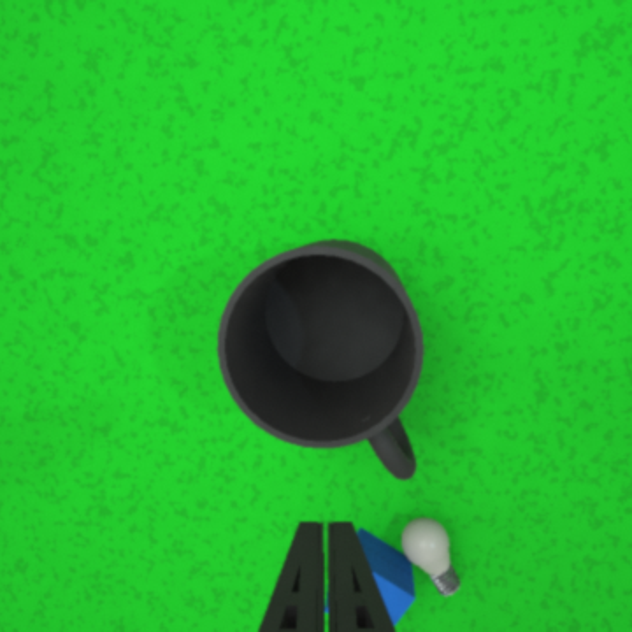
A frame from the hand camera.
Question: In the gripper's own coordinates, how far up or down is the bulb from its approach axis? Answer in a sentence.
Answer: In the wrist view, the vertical jog that puts the tool tip in line with the bulb is 104 mm down.

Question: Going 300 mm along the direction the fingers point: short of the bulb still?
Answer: no

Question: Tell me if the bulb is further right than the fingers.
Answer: yes

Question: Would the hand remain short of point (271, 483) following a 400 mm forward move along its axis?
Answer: no

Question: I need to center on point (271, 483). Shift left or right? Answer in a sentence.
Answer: From the hand's current position, point (271, 483) is to the left.

